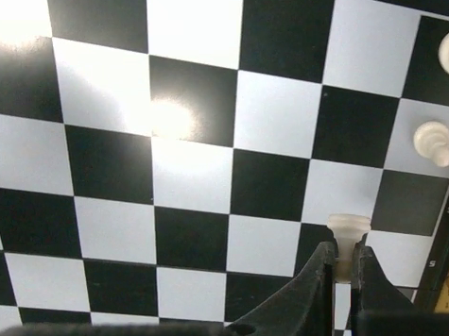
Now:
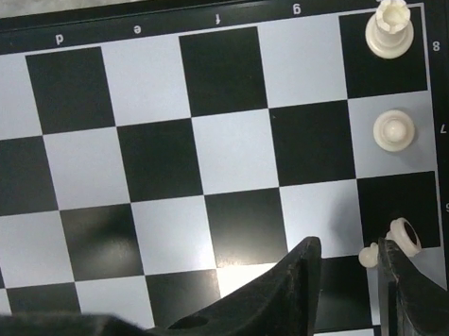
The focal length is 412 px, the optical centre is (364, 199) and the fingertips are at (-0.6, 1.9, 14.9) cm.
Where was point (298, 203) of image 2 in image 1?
[324, 177]
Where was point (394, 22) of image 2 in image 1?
out of view
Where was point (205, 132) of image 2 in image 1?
[250, 89]
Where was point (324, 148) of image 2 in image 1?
[363, 135]
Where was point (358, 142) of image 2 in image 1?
[396, 139]
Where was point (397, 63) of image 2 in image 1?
out of view
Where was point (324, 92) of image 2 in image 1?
[381, 85]
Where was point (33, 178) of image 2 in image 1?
[36, 81]
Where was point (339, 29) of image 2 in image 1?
[417, 29]
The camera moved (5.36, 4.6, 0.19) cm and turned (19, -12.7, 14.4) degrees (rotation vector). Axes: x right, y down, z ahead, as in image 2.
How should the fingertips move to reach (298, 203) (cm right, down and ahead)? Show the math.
Same point in image 1: (324, 177)
Lens distortion: small
Without the rotation = (324, 177) rotated by (-19, 12.7, -14.4) degrees = (429, 315)
Shift in x = 429 - 298 = 131 px
Pixels from centre = 429 - 364 = 65 px
Depth = (focal length * move right - pixels from centre * move ahead) / shift = (412 * 5.36 - 65 * 0.19) / 131 = (2208.32 - 12.35) / 131 = 2195.97 / 131 = 16.8 cm
Right of the camera = (x - centre x) * depth / focal length = (298 - 364) * 16.8 / 412 = -2.7 cm
Down from the camera = (y - centre y) * depth / focal length = (203 - 199) * 16.8 / 412 = 0.2 cm
From the fingertips = (right, down, depth) - fingertips = (-2.7, 0.2, 16.8) - (-0.6, 1.9, 14.9) = (-2.1, -1.7, 1.9) cm
Between the fingers? no
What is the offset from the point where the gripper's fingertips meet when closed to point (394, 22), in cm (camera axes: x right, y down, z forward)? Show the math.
Same point in image 1: out of view, so can't triangulate
Depth by eye ~ 13.1 cm
Right of the camera = (x - centre x) * depth / focal length = (394 - 364) * 13.1 / 412 = 1.0 cm
Down from the camera = (y - centre y) * depth / focal length = (22 - 199) * 13.1 / 412 = -5.6 cm
From the fingertips = (right, down, depth) - fingertips = (1.0, -5.6, 13.1) - (-0.6, 1.9, 14.9) = (1.6, -7.5, -1.8) cm
Between the fingers? no
